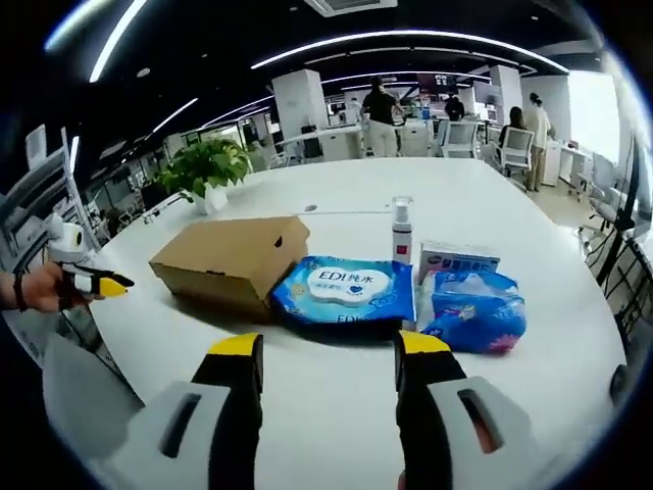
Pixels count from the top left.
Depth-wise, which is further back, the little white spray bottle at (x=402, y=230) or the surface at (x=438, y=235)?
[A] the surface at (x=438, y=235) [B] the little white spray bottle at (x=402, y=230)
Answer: [A]
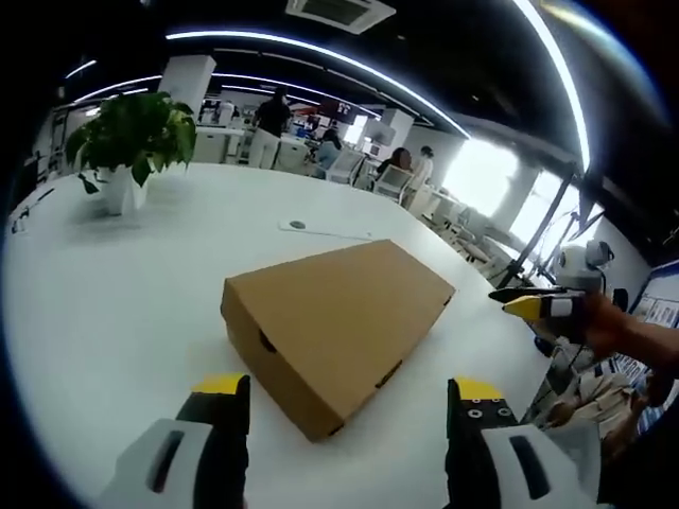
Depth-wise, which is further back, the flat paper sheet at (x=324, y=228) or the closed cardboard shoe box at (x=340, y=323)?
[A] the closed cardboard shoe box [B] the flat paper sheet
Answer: [B]
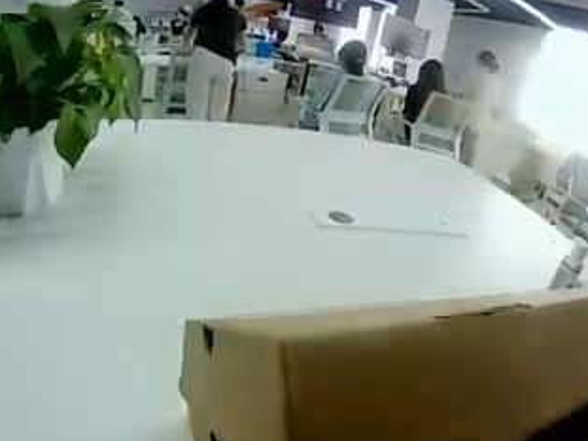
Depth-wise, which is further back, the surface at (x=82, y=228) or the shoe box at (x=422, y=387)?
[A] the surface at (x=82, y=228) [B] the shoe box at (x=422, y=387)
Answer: [A]
